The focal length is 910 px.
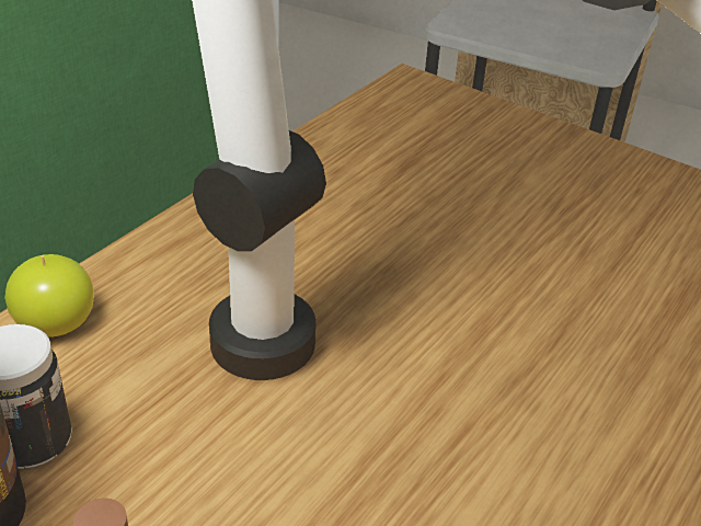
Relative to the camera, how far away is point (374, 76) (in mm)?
2771

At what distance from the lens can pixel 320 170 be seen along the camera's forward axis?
75.2 centimetres

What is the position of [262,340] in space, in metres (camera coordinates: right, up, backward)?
(-0.079, -0.069, -0.816)

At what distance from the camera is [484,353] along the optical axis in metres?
0.87

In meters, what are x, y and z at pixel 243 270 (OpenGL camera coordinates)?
(-0.090, -0.006, -0.773)

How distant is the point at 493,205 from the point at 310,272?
0.25 meters

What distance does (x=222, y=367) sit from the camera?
0.83 m

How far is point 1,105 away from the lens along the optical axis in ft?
3.95

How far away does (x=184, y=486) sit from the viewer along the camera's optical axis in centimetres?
73.1

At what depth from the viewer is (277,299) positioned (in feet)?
2.60

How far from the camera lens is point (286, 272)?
784mm

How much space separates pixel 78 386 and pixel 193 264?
0.634 feet

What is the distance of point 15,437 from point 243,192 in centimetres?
25.7

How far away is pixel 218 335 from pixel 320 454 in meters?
0.14

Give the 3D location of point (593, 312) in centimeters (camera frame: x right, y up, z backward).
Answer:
(24.6, -5.1, -92.1)

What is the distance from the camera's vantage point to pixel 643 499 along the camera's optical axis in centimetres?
74.0
